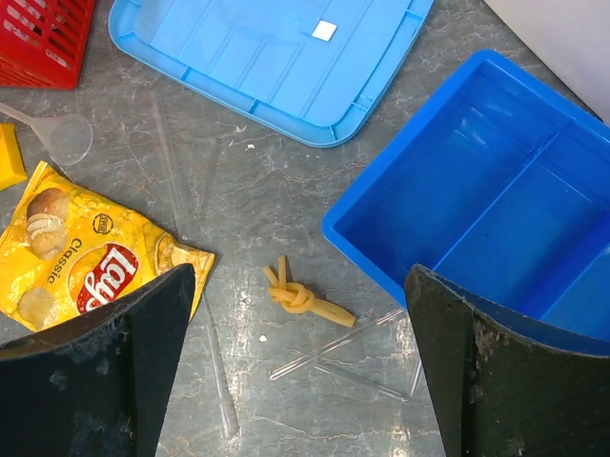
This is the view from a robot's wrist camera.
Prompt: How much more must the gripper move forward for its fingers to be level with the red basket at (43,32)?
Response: about 13.0 in

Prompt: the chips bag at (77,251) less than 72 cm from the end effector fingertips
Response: yes

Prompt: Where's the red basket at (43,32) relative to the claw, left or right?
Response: left

